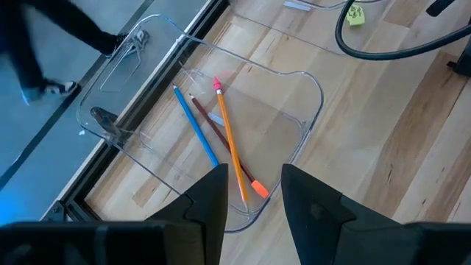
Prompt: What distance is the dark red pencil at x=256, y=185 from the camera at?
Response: 30.7 cm.

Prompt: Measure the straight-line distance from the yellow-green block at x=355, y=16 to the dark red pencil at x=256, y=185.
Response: 28.9 cm.

